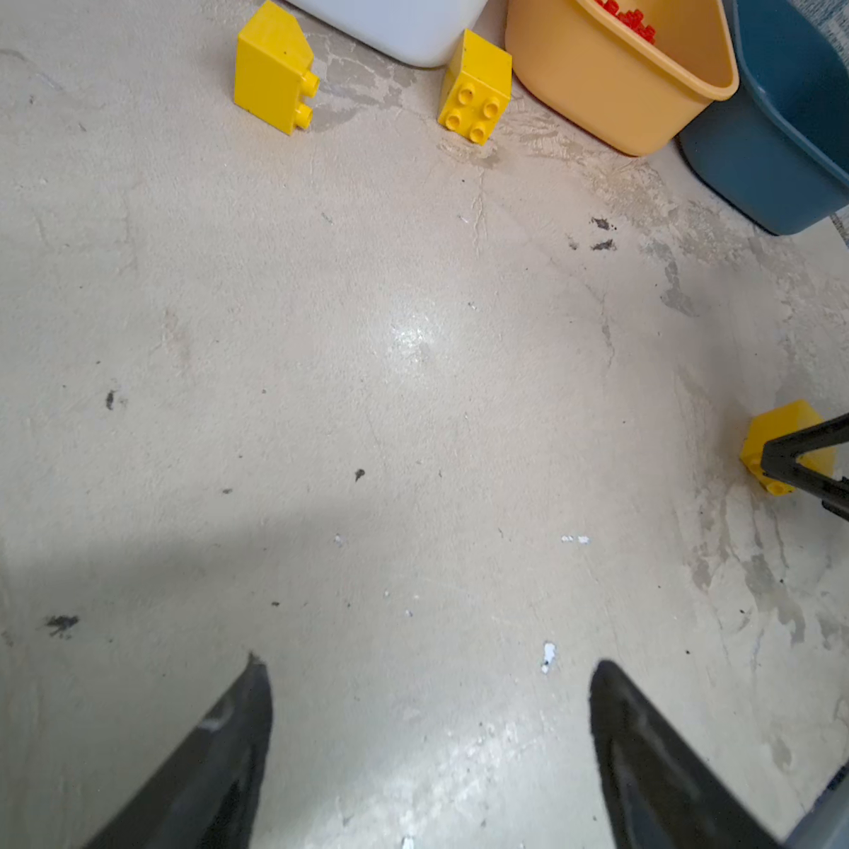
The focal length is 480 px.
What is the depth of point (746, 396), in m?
0.32
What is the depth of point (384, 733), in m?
0.16
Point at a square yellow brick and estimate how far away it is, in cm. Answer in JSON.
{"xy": [478, 81], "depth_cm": 25.9}
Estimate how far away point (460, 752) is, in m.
0.17
